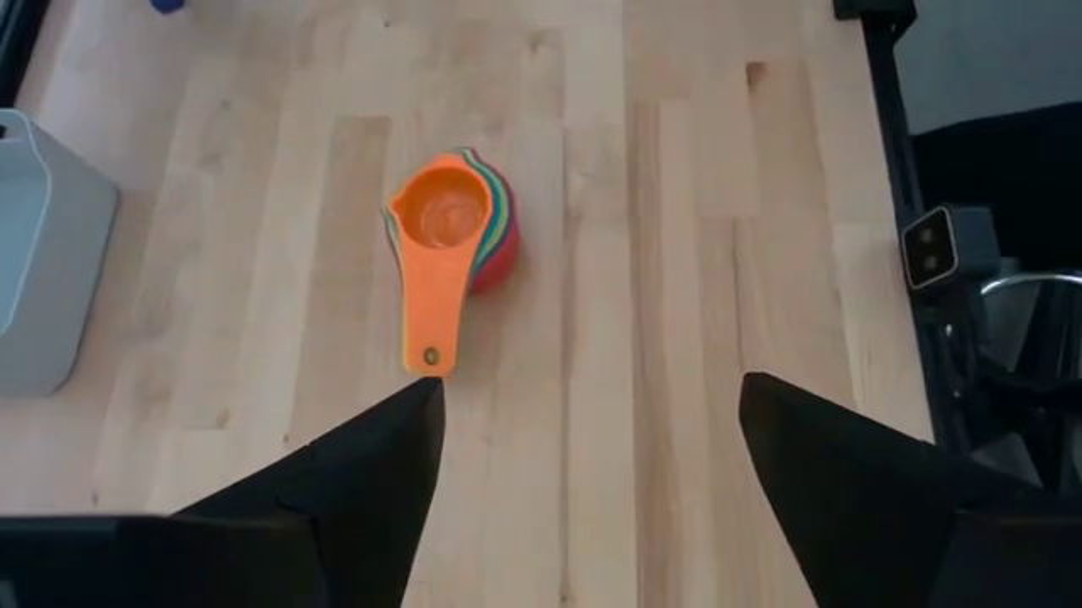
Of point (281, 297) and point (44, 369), point (281, 297) is lower.
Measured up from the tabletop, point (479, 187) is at 6.4 cm.
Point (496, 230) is 6.2 cm above the tabletop.
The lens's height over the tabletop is 36.6 cm.
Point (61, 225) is 4.4 cm above the tabletop.
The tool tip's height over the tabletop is 25.5 cm.
